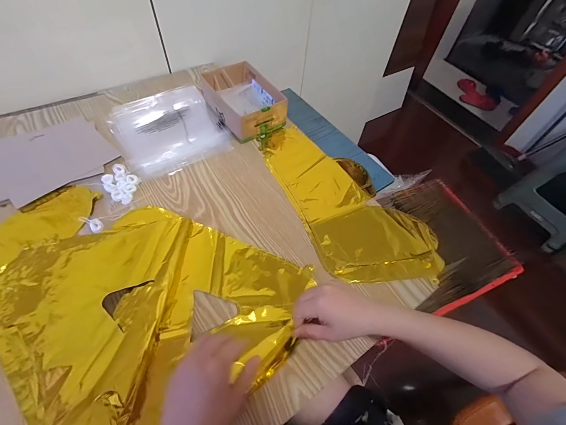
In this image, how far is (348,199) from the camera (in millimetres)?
563

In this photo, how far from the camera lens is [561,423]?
270 millimetres

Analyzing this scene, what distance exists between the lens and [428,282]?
0.471 meters

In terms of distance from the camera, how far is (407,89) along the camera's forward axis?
208.1 cm

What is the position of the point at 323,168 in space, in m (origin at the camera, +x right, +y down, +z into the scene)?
(0.087, -0.094, 0.598)

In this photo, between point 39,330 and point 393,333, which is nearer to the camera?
point 393,333

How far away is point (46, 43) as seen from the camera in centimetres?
60.6

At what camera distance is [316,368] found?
0.387 m

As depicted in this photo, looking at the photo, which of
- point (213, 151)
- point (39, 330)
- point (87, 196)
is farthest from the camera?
point (213, 151)

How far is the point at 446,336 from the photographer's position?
13.94 inches

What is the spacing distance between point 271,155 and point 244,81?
0.239m

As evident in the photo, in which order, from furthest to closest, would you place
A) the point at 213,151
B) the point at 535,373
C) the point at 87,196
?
the point at 213,151, the point at 87,196, the point at 535,373

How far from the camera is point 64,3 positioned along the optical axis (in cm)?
57.8

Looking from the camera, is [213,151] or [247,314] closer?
[247,314]

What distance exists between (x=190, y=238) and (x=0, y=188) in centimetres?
36.5

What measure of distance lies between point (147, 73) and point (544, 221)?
2016 millimetres

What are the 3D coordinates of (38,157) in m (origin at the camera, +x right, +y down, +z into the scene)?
(-0.475, -0.107, 0.556)

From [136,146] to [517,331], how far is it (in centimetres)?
215.6

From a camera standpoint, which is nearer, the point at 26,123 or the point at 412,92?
the point at 26,123

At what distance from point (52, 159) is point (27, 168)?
0.045 m

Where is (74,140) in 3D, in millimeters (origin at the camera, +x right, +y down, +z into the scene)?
(-429, -149, 588)

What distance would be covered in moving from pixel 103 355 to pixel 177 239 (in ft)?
0.598

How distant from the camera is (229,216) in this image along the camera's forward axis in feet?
1.713
